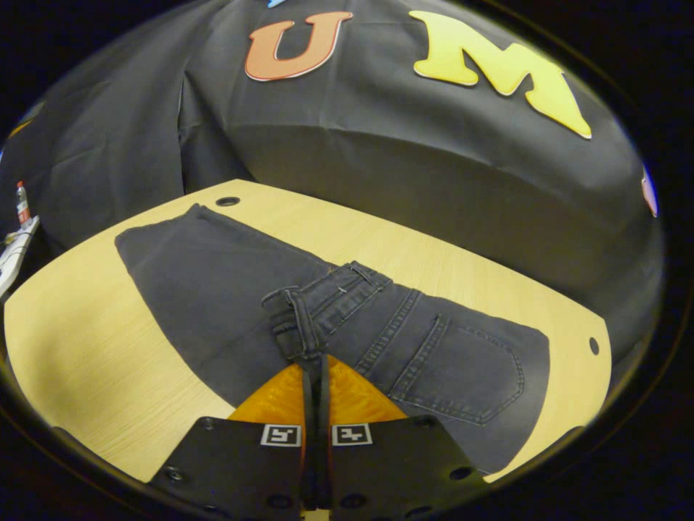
The spot at pixel (302, 389) is at a depth of 10 centimetres.
Comparing the spot at pixel (302, 168) with the spot at pixel (410, 273), the nearer to the camera is the spot at pixel (410, 273).
Between the spot at pixel (446, 284) and the spot at pixel (246, 111), the more distant from the lens is the spot at pixel (246, 111).
Of the spot at pixel (338, 137) and the spot at pixel (382, 111), nearest the camera position is the spot at pixel (382, 111).
